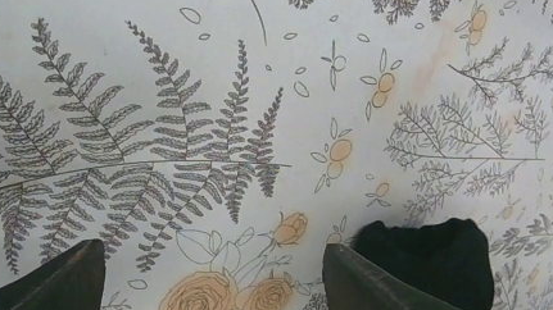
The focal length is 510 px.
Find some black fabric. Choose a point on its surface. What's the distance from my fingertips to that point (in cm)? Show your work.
Where the fingertips would meet: pixel (212, 255), depth ≈ 14.9 cm
Black fabric: pixel (442, 259), depth ≈ 24.7 cm
Forward = object depth - fingertip depth = 24.7 - 14.9 = 9.8 cm
Right of the fingertips ≈ 11.2 cm
Down from the fingertips ≈ 1.4 cm
Total distance = √(forward² + right² + down²) = √(9.8² + 11.2² + 1.4²) = 14.9 cm
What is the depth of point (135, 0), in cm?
16.1
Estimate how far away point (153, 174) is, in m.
0.19
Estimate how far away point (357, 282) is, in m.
0.12
